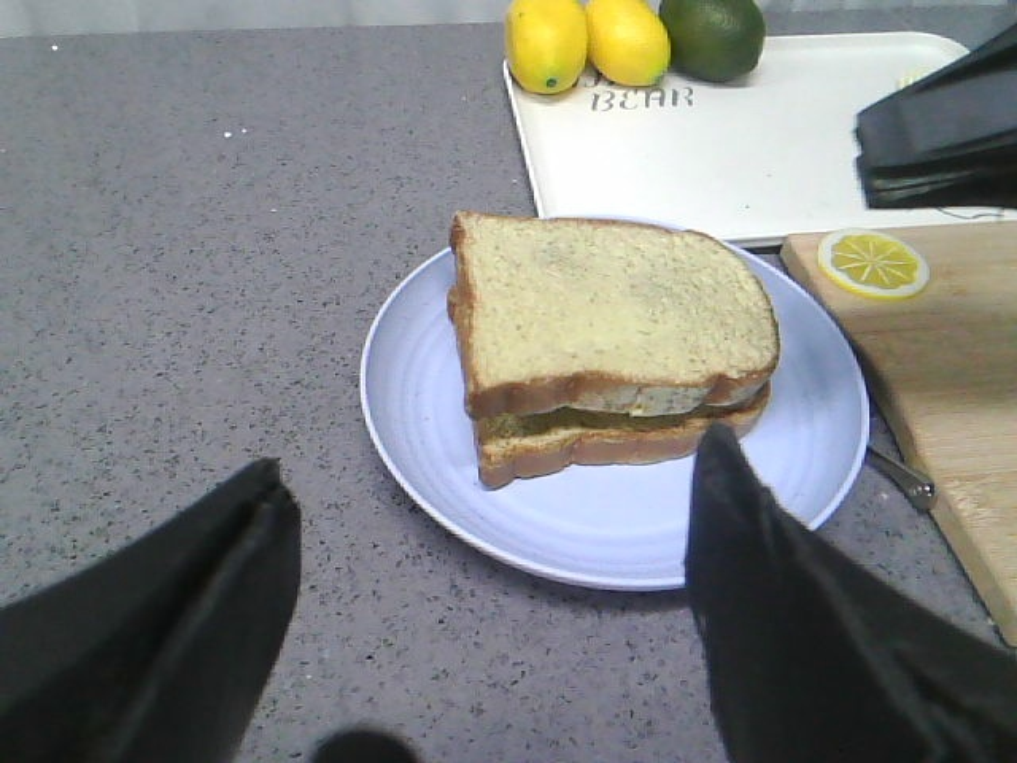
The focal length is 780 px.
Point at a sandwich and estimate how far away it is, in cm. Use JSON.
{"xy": [612, 337], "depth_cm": 32.4}
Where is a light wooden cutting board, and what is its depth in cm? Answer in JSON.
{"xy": [938, 350], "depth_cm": 38.3}
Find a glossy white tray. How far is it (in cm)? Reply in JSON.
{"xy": [747, 162], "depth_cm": 53.0}
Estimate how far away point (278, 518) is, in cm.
10.0
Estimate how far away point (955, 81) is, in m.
0.234
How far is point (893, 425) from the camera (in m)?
0.359
